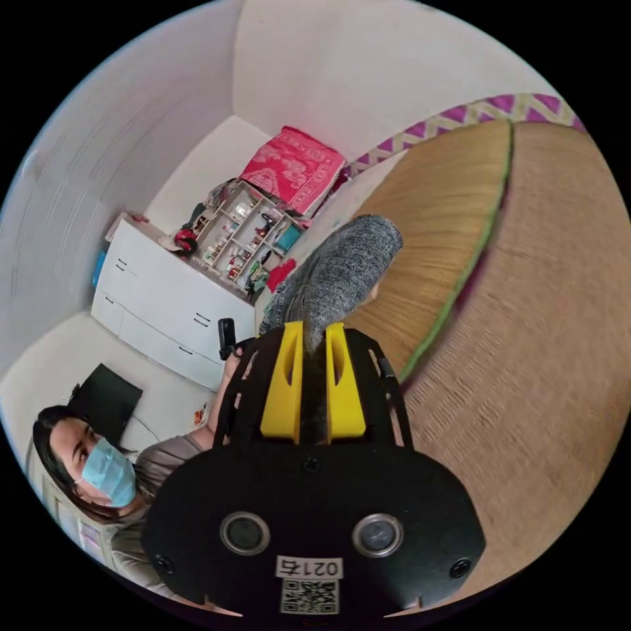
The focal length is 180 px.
- farther from viewpoint the spot at column 265, row 211 vs the spot at column 264, row 162: the spot at column 265, row 211
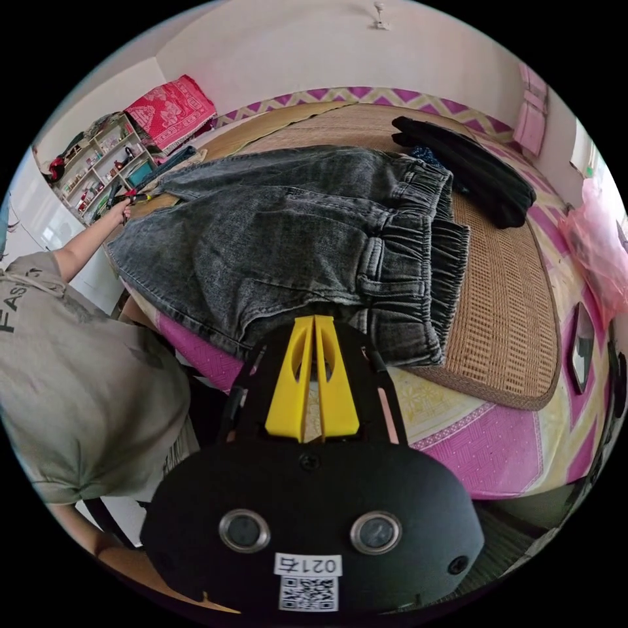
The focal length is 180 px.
- farther from viewpoint the spot at column 406, row 203 vs the spot at column 420, row 274: the spot at column 406, row 203
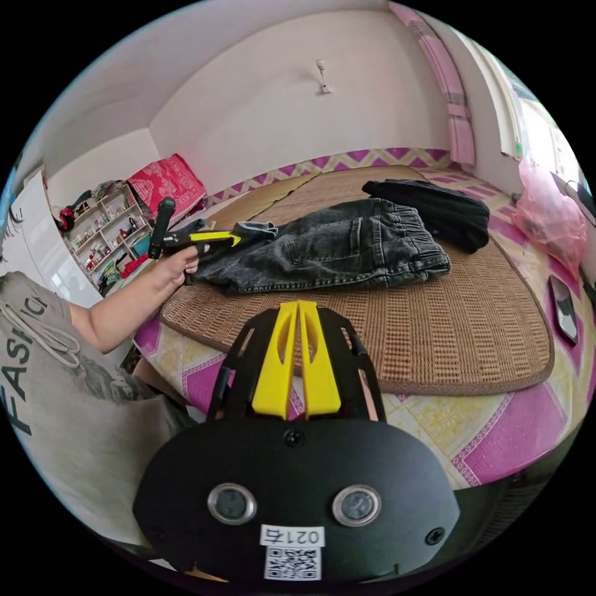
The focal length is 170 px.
- farther from viewpoint the spot at column 335, row 146 vs the spot at column 262, row 211: the spot at column 335, row 146
